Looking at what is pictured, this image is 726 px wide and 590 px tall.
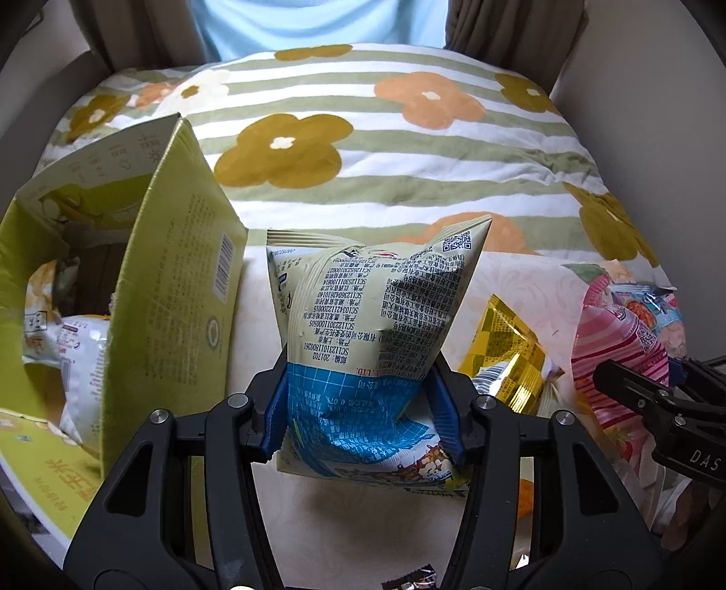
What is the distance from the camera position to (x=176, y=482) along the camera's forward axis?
0.047 meters

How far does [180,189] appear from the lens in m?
0.113

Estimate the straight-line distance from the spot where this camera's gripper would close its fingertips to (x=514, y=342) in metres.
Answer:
0.102

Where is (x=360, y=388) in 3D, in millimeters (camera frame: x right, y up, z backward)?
(-1, -33, -78)

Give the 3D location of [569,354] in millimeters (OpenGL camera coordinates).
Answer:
(177, -66, -184)

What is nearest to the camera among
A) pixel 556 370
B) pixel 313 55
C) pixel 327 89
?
pixel 556 370

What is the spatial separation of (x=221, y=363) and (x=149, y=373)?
0.075 meters

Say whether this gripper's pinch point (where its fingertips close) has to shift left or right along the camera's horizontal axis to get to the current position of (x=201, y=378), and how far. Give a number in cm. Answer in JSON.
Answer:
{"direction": "left", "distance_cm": 8.9}

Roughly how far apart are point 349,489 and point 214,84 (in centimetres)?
99.6

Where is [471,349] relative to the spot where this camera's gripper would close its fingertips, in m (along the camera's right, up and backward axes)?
(0.076, -0.015, -0.049)

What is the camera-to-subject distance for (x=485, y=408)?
0.238ft

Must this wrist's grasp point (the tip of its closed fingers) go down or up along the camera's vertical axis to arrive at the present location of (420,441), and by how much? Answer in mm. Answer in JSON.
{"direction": "down", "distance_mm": 19}

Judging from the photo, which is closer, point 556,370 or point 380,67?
point 556,370

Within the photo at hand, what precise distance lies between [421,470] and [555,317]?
0.195m

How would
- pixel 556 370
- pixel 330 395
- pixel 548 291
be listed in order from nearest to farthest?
pixel 330 395
pixel 556 370
pixel 548 291

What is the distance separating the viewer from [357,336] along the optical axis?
81 millimetres

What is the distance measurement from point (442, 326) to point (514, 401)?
9.0 cm

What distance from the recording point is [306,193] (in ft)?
1.558

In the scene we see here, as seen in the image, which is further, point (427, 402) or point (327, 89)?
point (327, 89)

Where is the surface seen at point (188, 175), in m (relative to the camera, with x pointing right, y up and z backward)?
(-0.092, 0.053, -0.120)

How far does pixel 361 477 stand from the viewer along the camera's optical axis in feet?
0.261

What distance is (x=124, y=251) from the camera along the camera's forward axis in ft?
0.679

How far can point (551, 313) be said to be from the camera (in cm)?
20.0

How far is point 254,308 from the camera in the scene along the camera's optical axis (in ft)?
0.650

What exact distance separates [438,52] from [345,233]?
0.806 m

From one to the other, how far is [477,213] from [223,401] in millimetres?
439

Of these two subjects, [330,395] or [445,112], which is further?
[445,112]
